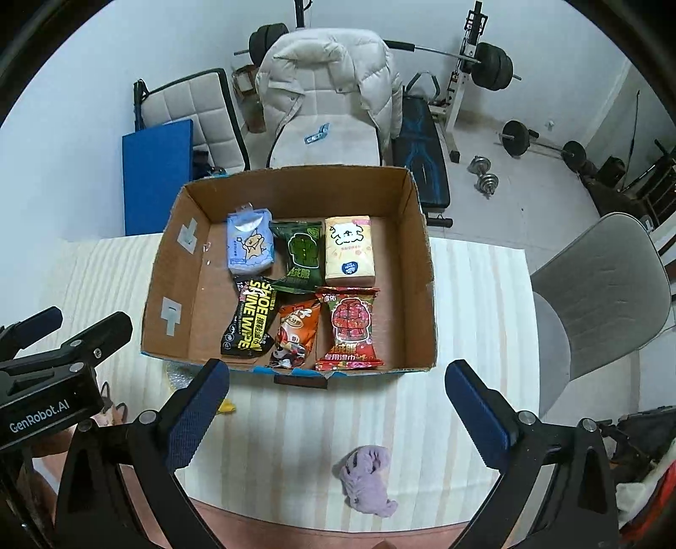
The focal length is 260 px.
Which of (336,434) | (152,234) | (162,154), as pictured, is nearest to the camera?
(336,434)

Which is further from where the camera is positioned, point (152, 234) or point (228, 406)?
point (152, 234)

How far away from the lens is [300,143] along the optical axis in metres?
0.911

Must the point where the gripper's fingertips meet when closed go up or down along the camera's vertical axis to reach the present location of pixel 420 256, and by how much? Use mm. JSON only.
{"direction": "up", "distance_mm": 71}

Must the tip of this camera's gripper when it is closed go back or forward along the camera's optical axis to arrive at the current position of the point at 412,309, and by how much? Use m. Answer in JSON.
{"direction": "forward", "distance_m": 0.182}

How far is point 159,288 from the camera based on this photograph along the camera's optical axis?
11.31 inches

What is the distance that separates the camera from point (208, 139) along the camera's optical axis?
30.49 inches

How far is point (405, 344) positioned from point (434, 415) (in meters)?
0.111

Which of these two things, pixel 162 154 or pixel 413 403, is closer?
pixel 413 403

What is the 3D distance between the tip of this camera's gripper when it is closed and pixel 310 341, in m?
0.194

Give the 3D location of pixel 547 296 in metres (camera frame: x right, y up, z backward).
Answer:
(0.666, -0.031, -0.625)

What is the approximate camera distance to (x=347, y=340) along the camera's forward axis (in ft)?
0.987

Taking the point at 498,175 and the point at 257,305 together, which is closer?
the point at 257,305

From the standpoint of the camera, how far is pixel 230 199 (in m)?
0.363

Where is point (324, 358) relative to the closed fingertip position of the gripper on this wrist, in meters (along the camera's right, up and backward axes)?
(-0.015, -0.050, -0.175)

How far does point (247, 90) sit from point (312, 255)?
1658 mm

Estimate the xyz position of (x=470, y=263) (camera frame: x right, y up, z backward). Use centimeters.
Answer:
(21.7, 3.7, -38.5)

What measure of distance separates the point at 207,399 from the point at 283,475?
294 millimetres

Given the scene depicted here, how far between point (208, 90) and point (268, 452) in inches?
38.69

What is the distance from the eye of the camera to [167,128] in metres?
0.634

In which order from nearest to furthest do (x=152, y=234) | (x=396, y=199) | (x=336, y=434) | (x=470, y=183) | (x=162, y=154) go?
(x=336, y=434) < (x=396, y=199) < (x=152, y=234) < (x=162, y=154) < (x=470, y=183)

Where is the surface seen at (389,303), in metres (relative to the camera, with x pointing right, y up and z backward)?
(0.074, -0.023, -0.357)

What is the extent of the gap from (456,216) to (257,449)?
4.441ft

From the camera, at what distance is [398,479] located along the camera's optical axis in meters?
0.276

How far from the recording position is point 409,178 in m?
0.308

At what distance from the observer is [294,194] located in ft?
1.184

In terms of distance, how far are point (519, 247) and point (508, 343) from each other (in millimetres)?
1181
